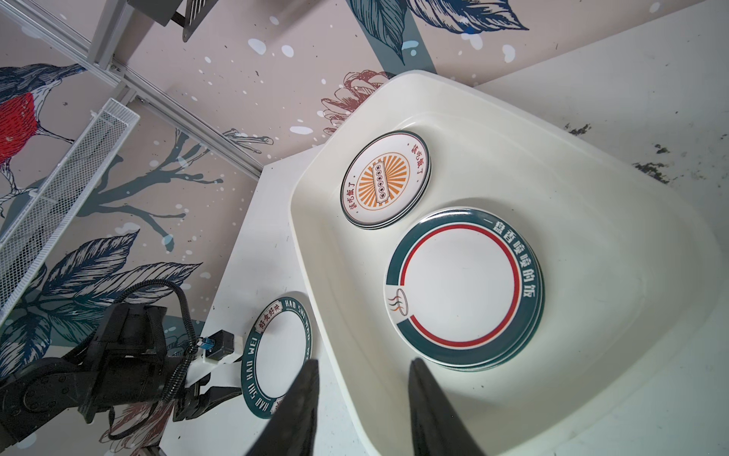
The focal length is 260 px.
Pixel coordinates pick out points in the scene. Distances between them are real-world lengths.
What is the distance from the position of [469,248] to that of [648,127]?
0.226 meters

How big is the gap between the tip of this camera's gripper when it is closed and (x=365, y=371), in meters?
0.244

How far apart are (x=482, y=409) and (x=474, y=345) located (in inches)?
2.31

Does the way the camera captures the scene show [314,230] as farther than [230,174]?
No

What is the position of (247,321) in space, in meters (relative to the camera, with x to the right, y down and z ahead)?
(-0.252, 0.198, 0.558)

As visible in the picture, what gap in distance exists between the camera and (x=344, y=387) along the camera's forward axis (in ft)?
0.888

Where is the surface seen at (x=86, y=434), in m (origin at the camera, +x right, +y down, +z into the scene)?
(-0.574, 0.409, 0.531)

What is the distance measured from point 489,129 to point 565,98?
4.59 inches

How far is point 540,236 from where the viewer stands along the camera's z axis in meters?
0.302

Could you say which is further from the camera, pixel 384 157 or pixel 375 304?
pixel 384 157

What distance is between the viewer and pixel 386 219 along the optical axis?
40.8 centimetres

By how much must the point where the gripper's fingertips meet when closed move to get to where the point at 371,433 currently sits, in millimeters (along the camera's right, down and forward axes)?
(8, 136, 150)

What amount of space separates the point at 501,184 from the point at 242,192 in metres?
0.760

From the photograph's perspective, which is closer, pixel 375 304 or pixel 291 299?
pixel 375 304

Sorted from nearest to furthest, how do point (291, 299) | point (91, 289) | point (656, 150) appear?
1. point (656, 150)
2. point (291, 299)
3. point (91, 289)

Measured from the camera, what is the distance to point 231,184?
807 millimetres

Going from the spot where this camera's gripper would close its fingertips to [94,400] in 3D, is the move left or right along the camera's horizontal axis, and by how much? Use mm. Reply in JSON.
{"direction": "left", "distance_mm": 332}

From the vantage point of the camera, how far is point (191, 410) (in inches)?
15.38

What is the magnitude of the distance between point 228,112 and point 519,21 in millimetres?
656

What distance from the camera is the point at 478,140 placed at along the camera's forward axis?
14.91 inches

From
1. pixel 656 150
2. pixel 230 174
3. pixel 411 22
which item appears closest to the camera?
pixel 656 150

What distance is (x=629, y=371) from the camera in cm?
16.2

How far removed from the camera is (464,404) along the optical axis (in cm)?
28.1

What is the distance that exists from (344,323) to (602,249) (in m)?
0.303

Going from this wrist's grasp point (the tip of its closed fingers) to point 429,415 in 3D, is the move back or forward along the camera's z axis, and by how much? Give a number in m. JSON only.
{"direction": "back", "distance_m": 0.027}

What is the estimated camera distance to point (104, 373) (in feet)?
1.081

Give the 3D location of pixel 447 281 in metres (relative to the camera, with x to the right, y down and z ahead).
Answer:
(0.110, 0.070, 0.335)
